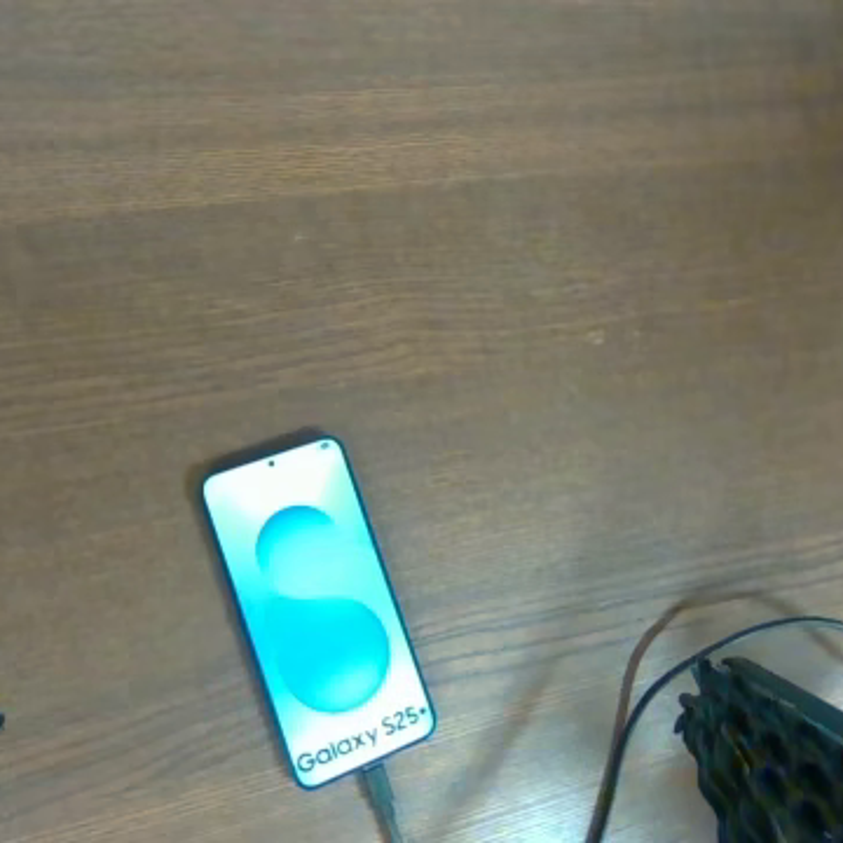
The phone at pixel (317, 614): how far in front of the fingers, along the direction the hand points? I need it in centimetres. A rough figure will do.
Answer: 22 centimetres
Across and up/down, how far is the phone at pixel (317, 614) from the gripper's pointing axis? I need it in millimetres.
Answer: left: 18 millimetres / down: 174 millimetres
